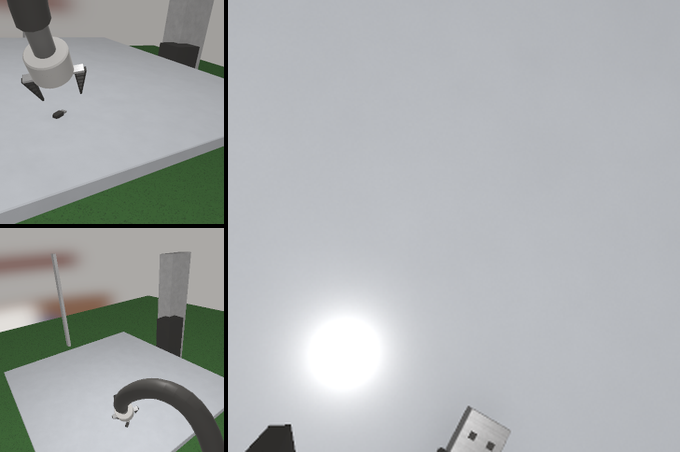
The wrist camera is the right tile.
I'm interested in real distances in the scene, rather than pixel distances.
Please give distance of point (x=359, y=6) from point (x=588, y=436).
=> Approximately 13.9 centimetres.
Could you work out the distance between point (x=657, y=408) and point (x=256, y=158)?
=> I'd say 13.2 centimetres.
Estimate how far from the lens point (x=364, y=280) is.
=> 13.1 centimetres, roughly.
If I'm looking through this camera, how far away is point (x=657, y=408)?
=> Depth: 14.3 centimetres.
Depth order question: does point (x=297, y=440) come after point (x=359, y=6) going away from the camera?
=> no
